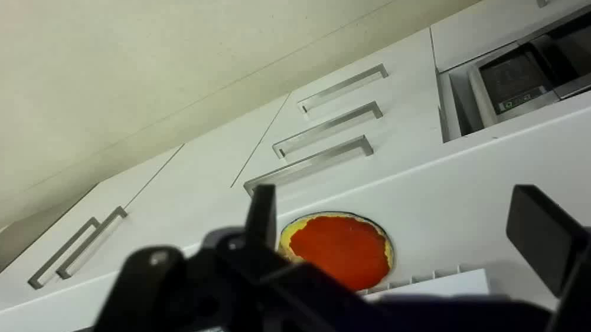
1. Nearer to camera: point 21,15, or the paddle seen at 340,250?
The paddle seen at 340,250 is closer.
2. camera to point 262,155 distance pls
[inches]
Maybe 39.5 in.
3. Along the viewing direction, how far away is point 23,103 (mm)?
I'd estimate 1849 mm.
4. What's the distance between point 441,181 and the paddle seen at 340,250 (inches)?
Just about 7.2 in.
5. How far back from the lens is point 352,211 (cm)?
About 61.3 cm.
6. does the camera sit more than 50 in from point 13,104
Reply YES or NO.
YES.
